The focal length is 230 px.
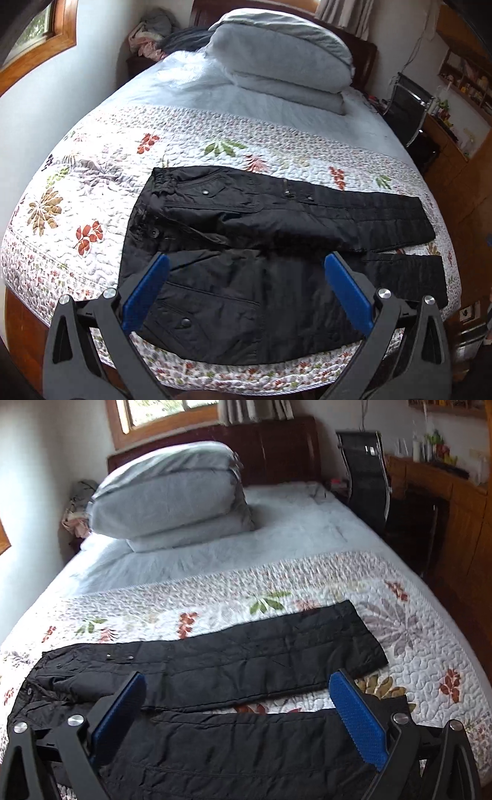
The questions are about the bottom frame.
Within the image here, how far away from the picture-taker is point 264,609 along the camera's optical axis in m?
0.570

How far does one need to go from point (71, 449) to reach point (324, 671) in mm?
2566

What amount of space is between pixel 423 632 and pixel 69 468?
8.895ft

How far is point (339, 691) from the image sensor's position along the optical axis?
10.1cm

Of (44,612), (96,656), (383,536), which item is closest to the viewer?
(96,656)

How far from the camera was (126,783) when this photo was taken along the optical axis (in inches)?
10.02

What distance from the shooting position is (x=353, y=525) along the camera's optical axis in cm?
89.3

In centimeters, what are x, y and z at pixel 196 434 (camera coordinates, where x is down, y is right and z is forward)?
(-129.0, -36.8, 140.9)

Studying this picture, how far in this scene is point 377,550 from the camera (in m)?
0.705

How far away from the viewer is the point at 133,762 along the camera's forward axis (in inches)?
11.34

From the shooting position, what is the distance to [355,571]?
62.0 cm

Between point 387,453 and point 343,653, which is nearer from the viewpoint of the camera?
point 343,653

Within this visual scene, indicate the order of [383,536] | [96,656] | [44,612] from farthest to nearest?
1. [383,536]
2. [44,612]
3. [96,656]

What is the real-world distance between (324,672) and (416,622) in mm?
278

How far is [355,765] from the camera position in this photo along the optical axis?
0.241 metres

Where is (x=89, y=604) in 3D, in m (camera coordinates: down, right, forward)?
(0.012, -0.600, 0.729)

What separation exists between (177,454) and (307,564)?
0.728 m

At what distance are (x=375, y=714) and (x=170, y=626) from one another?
1.914 feet

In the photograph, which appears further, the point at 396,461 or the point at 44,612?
the point at 396,461

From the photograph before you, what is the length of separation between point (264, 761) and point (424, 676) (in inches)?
13.11

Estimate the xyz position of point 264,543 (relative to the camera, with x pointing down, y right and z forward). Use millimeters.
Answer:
(-217, 70, 858)

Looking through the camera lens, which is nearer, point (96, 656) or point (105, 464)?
point (96, 656)

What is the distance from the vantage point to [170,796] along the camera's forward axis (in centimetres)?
24.4
